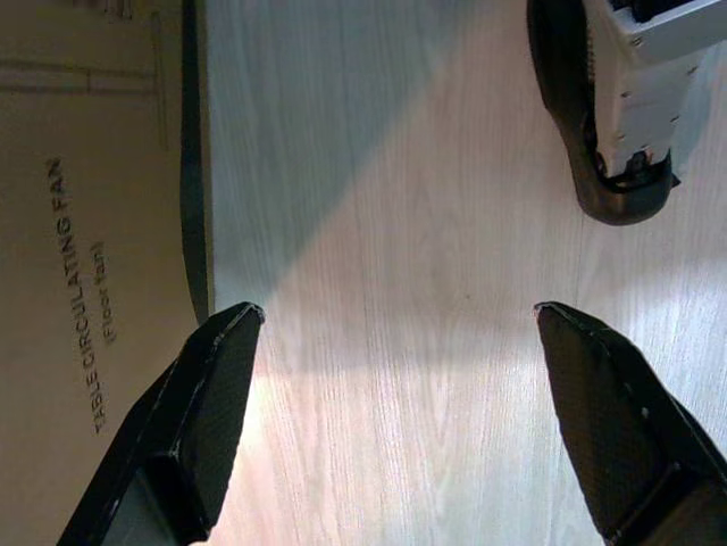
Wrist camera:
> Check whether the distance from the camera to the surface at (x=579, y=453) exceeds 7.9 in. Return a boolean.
False
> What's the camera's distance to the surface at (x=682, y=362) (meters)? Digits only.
0.443
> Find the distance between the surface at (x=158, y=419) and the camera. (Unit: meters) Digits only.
0.070
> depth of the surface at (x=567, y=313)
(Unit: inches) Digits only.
3.8
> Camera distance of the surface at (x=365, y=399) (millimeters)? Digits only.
495
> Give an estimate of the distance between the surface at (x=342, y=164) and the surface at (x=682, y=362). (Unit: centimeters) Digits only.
37.4
